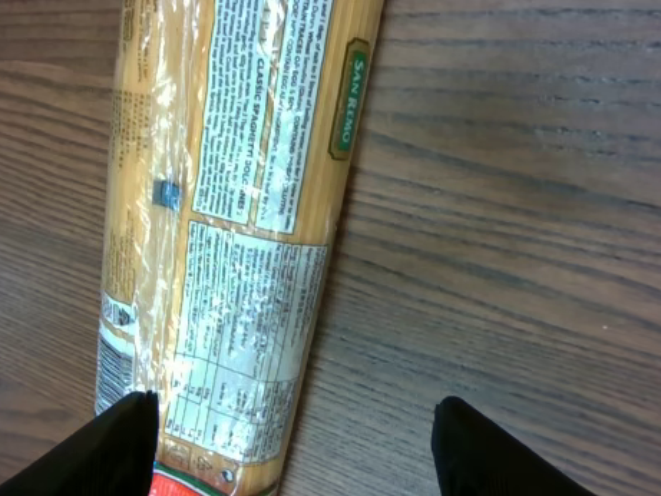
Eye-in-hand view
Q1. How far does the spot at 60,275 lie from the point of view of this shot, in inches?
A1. 8

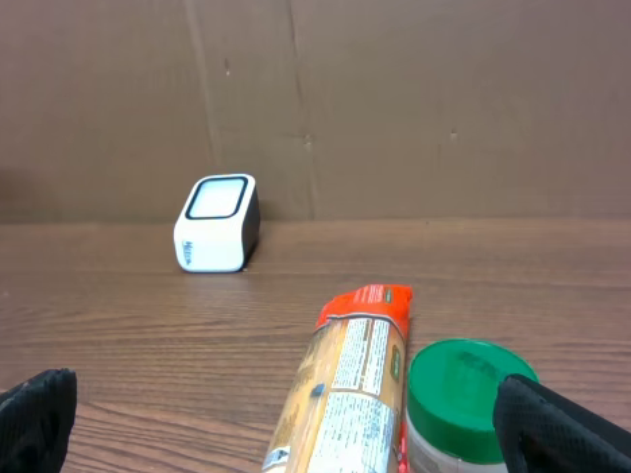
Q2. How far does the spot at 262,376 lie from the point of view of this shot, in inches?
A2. 15

